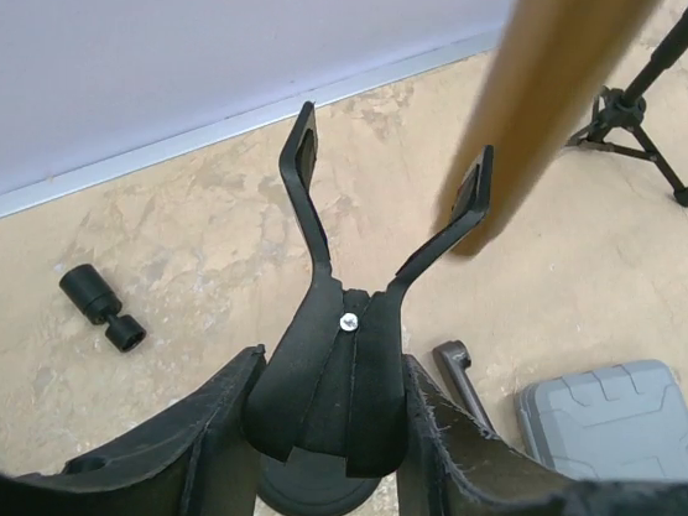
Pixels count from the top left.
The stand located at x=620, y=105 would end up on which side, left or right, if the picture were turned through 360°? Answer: right
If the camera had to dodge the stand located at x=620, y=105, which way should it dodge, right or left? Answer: left
